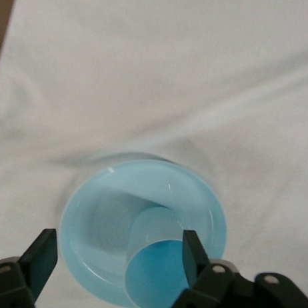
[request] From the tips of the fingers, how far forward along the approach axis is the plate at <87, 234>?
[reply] 12.8 centimetres.
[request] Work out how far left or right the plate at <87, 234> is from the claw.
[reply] 4.5 centimetres to the left.
